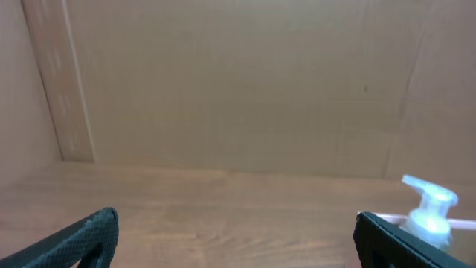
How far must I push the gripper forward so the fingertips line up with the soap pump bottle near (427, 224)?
14.1 cm
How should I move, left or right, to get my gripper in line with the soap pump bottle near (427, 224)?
right
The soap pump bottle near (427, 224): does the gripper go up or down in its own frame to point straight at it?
down
